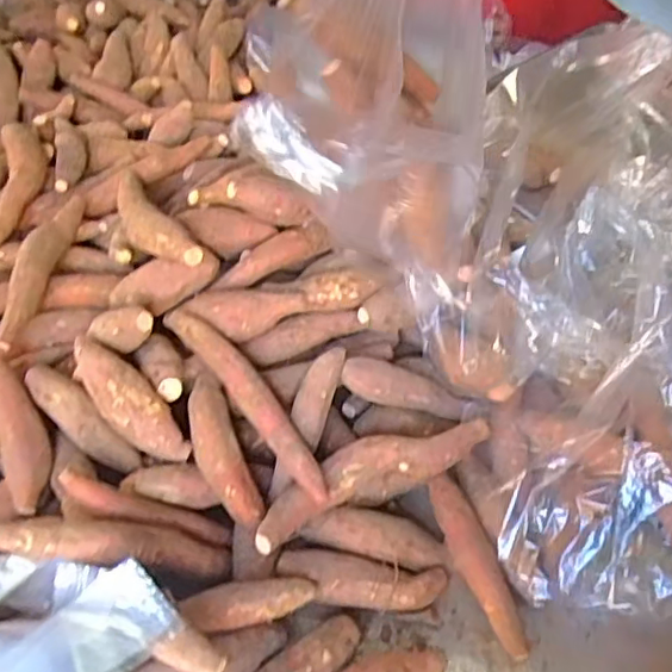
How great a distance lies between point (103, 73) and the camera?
0.84 meters

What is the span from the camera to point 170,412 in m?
0.53

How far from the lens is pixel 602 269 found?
595 millimetres

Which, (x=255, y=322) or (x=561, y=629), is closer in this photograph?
(x=561, y=629)

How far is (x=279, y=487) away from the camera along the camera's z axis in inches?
21.38

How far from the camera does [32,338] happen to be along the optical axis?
0.59 m

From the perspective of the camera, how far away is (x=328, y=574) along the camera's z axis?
1.619ft

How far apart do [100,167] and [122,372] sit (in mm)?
342

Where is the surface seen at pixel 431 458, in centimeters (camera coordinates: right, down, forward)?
(7.3, 9.2, 52.1)

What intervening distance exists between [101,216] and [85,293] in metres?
0.11

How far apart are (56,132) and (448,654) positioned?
64.9cm

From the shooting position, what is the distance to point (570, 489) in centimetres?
48.5

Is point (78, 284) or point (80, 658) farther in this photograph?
point (78, 284)

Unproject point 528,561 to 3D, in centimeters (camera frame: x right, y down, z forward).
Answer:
(13.6, 15.9, 48.6)

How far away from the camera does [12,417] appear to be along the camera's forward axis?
0.52m

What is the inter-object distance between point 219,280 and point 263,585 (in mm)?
261

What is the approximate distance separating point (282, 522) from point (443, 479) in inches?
5.23

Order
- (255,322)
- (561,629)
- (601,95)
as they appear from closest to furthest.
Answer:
(561,629) < (255,322) < (601,95)

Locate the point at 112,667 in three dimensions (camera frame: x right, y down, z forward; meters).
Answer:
(-0.125, 0.185, 0.384)

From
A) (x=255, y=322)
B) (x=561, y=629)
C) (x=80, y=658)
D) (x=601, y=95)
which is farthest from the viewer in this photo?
(x=601, y=95)

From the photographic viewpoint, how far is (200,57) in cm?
89.7

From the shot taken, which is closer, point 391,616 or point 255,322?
point 391,616

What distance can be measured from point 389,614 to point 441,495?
9.6 centimetres
